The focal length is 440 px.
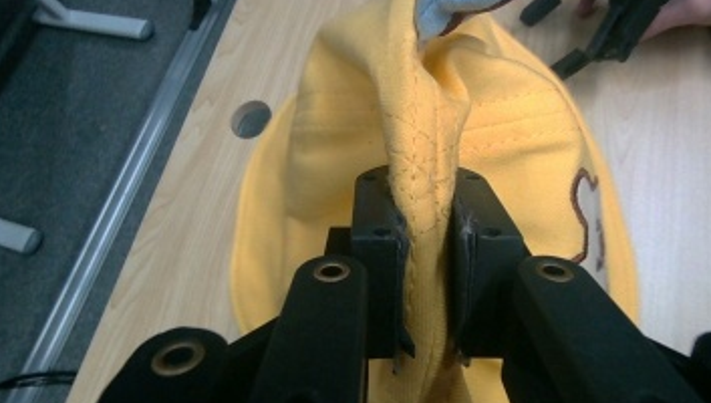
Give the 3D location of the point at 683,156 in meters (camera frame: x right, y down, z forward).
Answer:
(0.299, -0.041, 0.380)

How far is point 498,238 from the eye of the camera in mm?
78

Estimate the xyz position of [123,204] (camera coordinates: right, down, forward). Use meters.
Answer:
(-0.664, 0.008, 1.286)

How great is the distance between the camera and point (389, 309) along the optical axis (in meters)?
0.082

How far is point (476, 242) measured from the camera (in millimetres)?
79

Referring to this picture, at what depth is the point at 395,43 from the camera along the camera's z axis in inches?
3.64

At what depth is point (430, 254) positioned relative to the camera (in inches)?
3.46

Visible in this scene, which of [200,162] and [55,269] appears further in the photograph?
[55,269]

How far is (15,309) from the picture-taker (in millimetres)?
1250

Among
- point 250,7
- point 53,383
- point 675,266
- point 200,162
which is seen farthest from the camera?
point 53,383

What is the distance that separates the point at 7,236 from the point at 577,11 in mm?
1527

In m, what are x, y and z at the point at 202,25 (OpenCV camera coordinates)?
(-0.514, -0.594, 1.478)

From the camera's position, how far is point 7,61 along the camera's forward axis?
64.05 inches

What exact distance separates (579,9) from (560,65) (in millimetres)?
90

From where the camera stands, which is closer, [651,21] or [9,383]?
[651,21]

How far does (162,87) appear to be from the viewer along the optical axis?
1413 millimetres

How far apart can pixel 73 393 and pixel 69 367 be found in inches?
34.37

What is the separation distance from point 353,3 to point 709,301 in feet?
1.563

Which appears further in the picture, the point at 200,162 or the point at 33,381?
the point at 33,381

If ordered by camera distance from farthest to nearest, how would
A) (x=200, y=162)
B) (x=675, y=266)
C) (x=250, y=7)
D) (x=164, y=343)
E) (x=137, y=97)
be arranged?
(x=137, y=97)
(x=250, y=7)
(x=200, y=162)
(x=675, y=266)
(x=164, y=343)

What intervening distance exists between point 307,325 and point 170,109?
4.790 feet

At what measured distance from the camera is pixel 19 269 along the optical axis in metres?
1.292

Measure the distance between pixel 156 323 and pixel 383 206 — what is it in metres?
0.430
